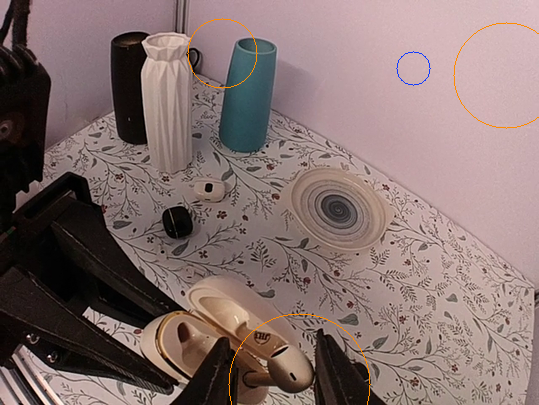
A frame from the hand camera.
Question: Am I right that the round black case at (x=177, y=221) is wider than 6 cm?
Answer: Nope

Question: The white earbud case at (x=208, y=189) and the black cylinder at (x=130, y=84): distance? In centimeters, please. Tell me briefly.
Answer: Around 23.1 cm.

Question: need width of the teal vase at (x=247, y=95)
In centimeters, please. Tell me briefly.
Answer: roughly 8.6 cm

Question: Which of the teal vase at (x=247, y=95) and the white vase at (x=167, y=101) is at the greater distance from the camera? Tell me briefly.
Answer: My answer is the teal vase.

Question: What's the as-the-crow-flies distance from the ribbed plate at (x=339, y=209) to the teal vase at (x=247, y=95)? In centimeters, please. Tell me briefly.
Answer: About 26.0 cm.

